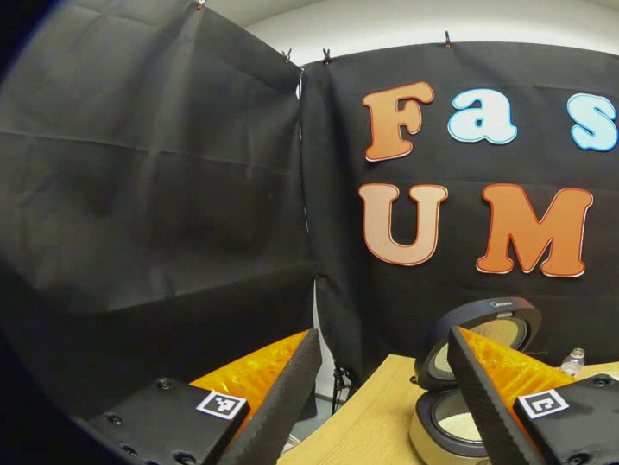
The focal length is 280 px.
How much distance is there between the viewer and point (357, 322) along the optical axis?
1.113 m

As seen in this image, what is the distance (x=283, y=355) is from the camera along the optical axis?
4.99 inches

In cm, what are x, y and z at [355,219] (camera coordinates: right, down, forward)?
(17.0, -5.6, 101.7)

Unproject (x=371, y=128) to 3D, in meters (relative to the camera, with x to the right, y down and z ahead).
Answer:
(0.214, -0.435, 0.930)

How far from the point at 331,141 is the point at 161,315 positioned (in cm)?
90.6

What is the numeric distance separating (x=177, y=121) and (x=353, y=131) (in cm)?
64.3

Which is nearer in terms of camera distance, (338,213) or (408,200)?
(408,200)

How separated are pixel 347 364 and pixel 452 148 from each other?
1.111 meters

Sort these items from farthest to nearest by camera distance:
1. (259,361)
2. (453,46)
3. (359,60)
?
(359,60), (453,46), (259,361)

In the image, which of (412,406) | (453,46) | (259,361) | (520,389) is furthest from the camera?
(453,46)

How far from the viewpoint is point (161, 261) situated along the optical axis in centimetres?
59.5

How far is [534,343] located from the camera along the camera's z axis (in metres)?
0.609

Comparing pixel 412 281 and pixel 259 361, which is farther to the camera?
pixel 412 281

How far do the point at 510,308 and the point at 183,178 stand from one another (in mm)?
771

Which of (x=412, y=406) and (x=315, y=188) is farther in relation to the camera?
(x=315, y=188)

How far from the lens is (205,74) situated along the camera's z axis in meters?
0.667

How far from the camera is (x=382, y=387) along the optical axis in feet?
2.273

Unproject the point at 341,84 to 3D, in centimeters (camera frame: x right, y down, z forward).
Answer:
(9.8, -69.5, 99.2)

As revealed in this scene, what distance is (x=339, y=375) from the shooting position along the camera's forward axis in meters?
1.138

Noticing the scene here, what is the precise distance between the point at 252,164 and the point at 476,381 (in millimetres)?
882

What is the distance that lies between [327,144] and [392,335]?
35.46 inches

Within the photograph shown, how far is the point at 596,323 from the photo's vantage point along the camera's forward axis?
1.560 feet

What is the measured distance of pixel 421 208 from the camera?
2.741 ft
